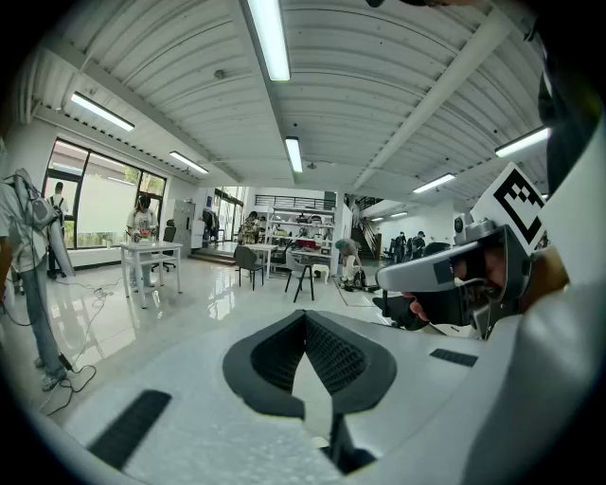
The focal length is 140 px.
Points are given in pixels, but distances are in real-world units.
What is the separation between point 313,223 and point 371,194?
228.8cm

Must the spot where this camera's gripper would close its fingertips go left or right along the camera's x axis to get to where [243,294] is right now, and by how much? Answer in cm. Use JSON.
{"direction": "left", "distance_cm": 101.5}

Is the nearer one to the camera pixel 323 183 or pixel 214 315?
pixel 214 315

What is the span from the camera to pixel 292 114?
5.603 ft

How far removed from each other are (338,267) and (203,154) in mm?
4888

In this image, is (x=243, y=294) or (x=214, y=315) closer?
(x=214, y=315)

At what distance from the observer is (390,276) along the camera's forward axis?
123mm

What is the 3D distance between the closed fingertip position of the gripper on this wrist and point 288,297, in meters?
2.429

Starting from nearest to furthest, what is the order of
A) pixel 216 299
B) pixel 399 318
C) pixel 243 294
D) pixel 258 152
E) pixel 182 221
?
pixel 399 318 → pixel 216 299 → pixel 243 294 → pixel 258 152 → pixel 182 221

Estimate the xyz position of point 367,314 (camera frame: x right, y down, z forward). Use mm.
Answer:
(991, 1127, 1936)

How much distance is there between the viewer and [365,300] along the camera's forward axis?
95.18 inches

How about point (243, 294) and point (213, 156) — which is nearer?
point (243, 294)

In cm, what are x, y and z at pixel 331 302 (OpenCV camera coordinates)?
(49.4, 106.6, 230.2)

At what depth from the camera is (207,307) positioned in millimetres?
1626

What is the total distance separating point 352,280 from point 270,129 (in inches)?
136.40

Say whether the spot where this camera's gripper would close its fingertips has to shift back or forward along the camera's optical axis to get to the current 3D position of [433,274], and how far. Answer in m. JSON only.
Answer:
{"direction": "back", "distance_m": 0.021}

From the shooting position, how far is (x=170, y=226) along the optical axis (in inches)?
104.95

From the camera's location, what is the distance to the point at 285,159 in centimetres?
280.7

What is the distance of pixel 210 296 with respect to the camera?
6.297 feet

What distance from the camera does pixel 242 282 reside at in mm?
2771

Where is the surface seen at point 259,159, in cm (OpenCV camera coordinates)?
(-99.8, -187.9, 300.1)

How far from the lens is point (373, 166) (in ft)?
8.984

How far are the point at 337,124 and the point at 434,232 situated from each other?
4.862 meters

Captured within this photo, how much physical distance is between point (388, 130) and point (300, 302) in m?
3.124

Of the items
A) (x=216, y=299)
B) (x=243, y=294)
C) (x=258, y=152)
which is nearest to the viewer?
(x=216, y=299)

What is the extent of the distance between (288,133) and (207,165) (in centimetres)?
271.4

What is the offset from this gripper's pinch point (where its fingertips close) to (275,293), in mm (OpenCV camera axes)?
(-514, 911, 2382)
